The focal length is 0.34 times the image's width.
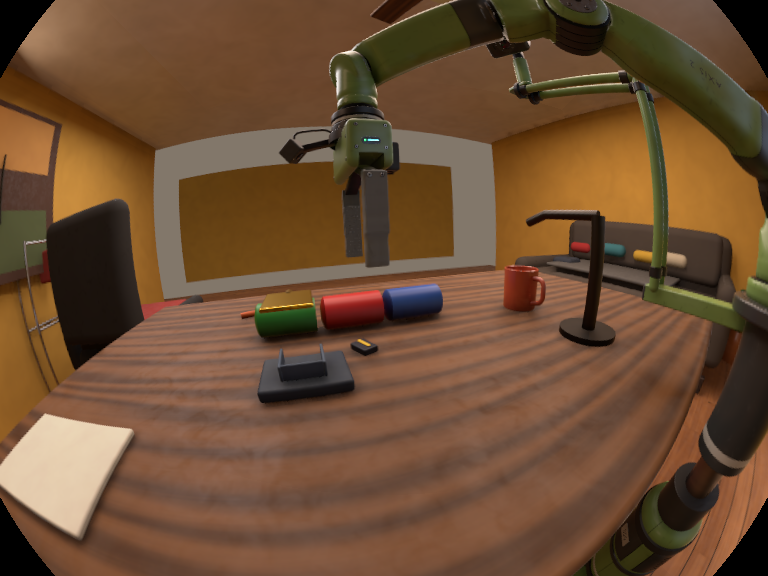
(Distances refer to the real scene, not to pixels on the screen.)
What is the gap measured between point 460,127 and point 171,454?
4.762 metres

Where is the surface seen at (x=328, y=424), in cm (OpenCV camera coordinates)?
(-5.7, 14.1, 24.4)

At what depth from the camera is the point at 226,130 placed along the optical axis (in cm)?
292.6

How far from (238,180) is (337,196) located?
2.873 meters

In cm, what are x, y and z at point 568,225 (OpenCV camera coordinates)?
(269.1, -91.2, 311.7)

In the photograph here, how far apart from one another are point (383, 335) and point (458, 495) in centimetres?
33.4

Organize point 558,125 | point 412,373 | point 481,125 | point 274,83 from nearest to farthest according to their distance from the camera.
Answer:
point 412,373
point 274,83
point 558,125
point 481,125

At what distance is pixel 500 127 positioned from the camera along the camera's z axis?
11.471ft

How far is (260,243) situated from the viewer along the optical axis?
21.704ft

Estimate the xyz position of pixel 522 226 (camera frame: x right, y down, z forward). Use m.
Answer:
(2.396, -1.064, 4.045)

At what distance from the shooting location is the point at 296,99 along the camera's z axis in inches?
98.83

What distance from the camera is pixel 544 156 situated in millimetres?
3248

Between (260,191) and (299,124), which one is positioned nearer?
(299,124)

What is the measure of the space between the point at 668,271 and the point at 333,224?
23.728 feet

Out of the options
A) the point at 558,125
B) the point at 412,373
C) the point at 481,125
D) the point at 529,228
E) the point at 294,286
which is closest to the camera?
the point at 412,373

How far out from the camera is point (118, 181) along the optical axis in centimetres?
186.4

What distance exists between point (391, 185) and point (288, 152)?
25.238 ft

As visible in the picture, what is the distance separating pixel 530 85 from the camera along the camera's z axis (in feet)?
1.175

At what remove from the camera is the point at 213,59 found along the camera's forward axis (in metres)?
1.327

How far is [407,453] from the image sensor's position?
20.2 centimetres

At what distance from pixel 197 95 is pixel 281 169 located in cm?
477.9

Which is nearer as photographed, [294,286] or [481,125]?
[481,125]

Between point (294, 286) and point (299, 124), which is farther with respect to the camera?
point (294, 286)
